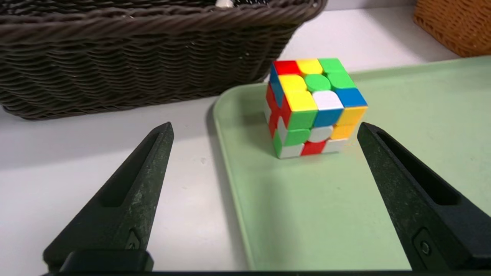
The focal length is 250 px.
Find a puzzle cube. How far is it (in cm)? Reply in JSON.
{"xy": [316, 105], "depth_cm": 16.9}
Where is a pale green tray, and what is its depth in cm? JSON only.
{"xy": [316, 224], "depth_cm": 17.5}
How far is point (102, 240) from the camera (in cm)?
6.2
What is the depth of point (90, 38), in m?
0.14
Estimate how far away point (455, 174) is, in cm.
20.8
